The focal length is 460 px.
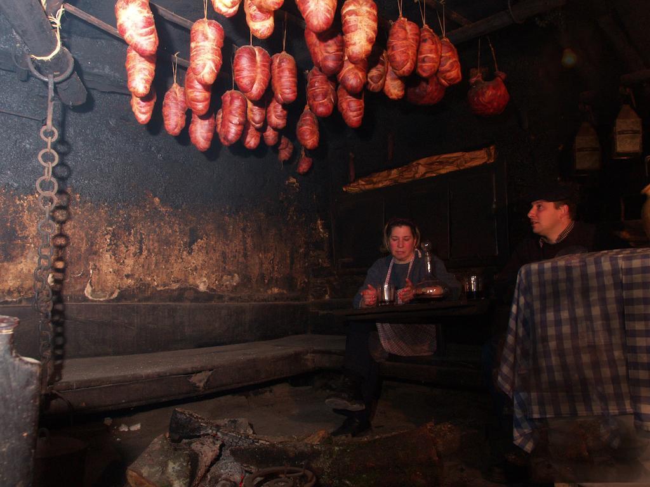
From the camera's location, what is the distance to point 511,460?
112 inches

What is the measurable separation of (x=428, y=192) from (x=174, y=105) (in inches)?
131

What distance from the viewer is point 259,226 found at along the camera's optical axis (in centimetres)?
682

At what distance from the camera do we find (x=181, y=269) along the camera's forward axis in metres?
5.72

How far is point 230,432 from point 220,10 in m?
2.92

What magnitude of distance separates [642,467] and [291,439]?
1.94m

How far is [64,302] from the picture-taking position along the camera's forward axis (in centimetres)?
459

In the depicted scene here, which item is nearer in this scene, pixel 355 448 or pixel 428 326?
pixel 355 448

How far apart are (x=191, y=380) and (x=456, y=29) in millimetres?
4291

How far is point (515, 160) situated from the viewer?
541 cm

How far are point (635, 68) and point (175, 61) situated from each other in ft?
15.8

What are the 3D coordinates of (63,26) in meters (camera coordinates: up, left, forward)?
(2.14, 2.58, 4.52)

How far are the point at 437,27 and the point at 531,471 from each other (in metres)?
4.25

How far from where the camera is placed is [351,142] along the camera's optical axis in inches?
279

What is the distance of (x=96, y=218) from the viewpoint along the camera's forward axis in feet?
16.4

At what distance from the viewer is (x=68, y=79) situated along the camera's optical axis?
4195mm

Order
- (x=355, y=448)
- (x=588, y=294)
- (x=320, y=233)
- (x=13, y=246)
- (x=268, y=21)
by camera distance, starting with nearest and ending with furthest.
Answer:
(x=588, y=294) → (x=355, y=448) → (x=268, y=21) → (x=13, y=246) → (x=320, y=233)

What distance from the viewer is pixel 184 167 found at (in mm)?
5914

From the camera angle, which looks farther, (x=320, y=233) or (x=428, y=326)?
(x=320, y=233)

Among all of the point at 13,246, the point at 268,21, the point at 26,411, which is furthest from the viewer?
the point at 13,246

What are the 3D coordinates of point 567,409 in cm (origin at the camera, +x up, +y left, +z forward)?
(-73, -106, 200)

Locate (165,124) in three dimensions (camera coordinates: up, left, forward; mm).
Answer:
(1247, 1672, 4805)

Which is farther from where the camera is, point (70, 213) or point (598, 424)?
point (70, 213)
